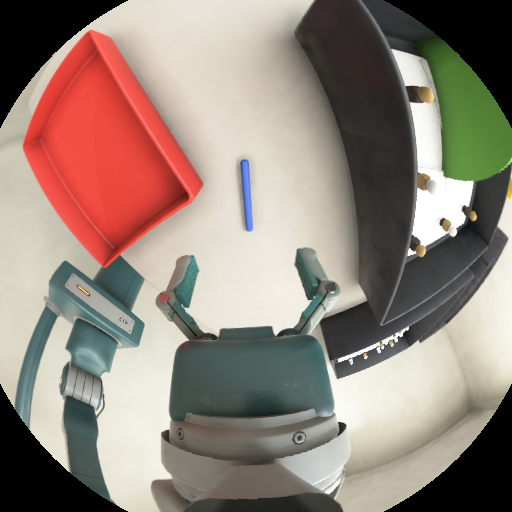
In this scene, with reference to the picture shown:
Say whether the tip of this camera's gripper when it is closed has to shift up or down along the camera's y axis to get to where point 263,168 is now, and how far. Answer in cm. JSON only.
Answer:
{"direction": "up", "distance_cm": 10.8}

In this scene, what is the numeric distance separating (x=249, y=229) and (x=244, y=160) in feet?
0.307

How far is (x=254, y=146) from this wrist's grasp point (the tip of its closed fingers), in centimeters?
13.9

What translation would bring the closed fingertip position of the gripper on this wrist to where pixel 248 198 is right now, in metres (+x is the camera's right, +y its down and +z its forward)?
(-0.002, -0.073, 0.085)

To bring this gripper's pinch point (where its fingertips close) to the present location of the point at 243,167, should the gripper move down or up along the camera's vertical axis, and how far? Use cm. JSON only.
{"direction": "up", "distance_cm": 10.3}

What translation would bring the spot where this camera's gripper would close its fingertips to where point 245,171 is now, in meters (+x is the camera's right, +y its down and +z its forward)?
(-0.005, -0.100, 0.062)

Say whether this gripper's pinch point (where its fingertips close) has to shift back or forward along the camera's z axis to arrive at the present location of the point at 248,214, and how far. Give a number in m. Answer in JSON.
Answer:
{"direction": "forward", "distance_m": 0.100}

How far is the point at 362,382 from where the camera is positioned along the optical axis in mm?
1643

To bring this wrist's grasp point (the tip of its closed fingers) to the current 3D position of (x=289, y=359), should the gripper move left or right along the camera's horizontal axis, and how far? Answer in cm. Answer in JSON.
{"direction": "right", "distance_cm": 1.8}

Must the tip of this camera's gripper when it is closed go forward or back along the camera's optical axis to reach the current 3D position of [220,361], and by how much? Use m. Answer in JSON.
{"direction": "back", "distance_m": 0.071}

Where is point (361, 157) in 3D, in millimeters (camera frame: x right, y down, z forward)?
(115, -107, 141)

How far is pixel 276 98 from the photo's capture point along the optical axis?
0.436 ft

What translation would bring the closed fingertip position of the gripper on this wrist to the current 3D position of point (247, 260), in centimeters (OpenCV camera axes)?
(-0.7, 0.5, 16.5)

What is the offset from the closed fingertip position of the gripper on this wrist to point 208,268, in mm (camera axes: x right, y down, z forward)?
(-75, 20, 172)

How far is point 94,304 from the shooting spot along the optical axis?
256 mm

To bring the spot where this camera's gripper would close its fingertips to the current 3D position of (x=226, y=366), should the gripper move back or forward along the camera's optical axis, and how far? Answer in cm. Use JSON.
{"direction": "back", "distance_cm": 7.2}

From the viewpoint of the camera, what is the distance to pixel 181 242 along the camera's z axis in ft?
0.828

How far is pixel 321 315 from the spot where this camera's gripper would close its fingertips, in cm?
6.4
